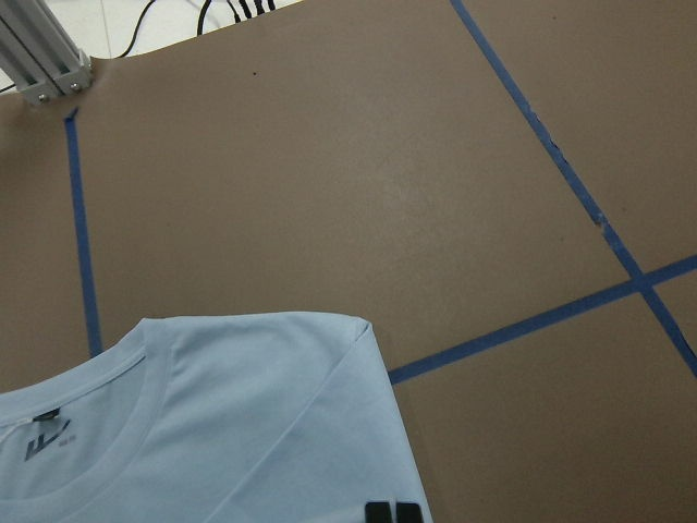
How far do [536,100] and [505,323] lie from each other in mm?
210

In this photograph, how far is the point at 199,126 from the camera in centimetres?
47.1

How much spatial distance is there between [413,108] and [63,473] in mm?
395

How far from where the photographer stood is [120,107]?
0.49 meters

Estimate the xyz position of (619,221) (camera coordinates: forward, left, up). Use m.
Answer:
(0.385, -0.206, 0.029)

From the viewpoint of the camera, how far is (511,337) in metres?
0.35

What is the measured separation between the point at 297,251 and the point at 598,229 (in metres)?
0.23

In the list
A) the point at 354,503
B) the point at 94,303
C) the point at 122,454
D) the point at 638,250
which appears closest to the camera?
the point at 354,503

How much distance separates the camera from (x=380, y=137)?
17.45 inches

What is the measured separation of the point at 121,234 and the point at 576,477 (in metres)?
0.39

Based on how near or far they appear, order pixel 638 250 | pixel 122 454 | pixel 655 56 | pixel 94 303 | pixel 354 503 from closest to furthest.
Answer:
pixel 354 503 < pixel 122 454 < pixel 638 250 < pixel 94 303 < pixel 655 56

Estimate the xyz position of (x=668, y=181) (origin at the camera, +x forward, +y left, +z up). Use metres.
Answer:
(0.395, -0.250, 0.062)

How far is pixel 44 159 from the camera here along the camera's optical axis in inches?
18.63

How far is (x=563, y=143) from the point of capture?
0.42 metres

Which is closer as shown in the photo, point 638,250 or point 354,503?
point 354,503

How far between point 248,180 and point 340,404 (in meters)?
0.21

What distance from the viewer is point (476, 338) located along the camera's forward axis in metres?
0.36

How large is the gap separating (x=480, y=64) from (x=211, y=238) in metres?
0.29

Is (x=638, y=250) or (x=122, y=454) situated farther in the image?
(x=638, y=250)

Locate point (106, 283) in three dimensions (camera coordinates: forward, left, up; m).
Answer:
(0.408, 0.198, -0.019)

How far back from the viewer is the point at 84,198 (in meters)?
0.45

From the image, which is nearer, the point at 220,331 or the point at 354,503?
the point at 354,503

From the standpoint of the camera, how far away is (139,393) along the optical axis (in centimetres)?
36.4
